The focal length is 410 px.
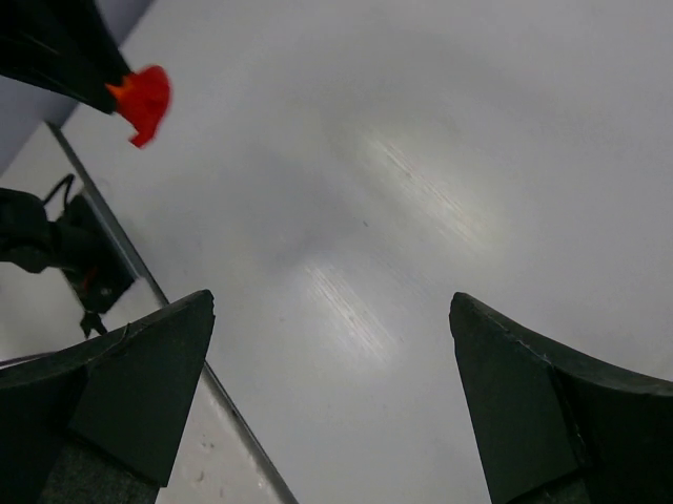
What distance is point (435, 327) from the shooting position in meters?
0.40

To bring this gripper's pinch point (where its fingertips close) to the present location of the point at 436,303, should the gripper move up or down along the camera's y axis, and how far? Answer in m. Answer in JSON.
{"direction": "down", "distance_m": 0.035}

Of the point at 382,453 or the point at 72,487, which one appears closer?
the point at 72,487

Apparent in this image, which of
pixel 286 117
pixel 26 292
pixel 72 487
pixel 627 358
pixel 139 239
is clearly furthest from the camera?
pixel 26 292

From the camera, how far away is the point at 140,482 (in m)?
0.10

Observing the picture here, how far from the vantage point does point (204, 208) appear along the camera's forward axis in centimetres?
55.8

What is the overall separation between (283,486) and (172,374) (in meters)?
0.38

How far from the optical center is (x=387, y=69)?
0.49m

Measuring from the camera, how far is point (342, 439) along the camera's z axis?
416mm

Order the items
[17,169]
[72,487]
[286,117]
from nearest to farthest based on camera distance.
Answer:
[72,487] < [286,117] < [17,169]

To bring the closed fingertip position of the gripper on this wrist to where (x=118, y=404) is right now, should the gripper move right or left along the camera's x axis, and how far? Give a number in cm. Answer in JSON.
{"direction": "left", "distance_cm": 4.4}

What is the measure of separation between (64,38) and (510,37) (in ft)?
1.34

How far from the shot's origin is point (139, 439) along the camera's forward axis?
3.83 inches

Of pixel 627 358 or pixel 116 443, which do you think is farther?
pixel 627 358

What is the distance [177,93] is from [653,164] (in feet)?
2.03

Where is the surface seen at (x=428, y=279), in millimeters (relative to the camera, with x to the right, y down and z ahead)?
(84, 30, 416)

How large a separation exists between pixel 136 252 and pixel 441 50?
48.7cm

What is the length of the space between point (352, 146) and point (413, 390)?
278mm

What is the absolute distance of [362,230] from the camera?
0.46 metres

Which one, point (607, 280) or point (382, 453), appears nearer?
point (607, 280)

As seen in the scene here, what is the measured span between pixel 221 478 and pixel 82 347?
1.434ft

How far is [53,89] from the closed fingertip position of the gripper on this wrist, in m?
0.23

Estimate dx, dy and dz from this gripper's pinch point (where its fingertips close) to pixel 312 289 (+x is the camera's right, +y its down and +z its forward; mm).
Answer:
(-31, 26, 316)

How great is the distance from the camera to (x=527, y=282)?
1.244 feet

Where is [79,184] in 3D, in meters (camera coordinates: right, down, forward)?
(-0.430, -0.106, 0.662)

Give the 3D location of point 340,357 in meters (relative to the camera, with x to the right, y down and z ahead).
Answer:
(-0.005, 0.114, 0.436)

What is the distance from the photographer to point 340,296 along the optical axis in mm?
450
